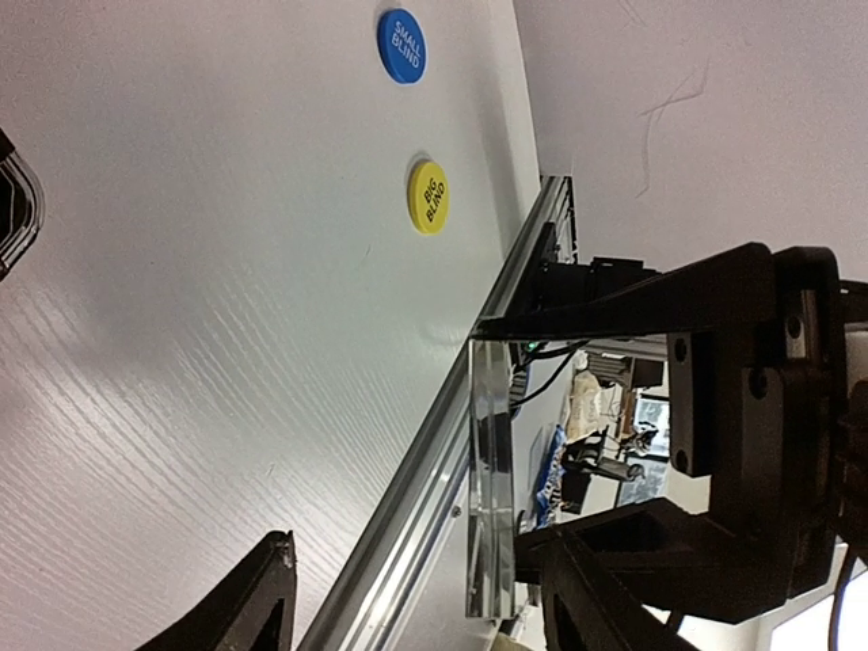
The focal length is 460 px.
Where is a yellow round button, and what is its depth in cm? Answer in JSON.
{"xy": [429, 189], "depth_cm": 30.1}
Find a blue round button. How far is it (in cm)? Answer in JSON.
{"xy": [399, 33], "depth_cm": 24.6}
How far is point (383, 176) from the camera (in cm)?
26.1
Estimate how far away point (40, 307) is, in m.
0.105
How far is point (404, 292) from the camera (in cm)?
29.7
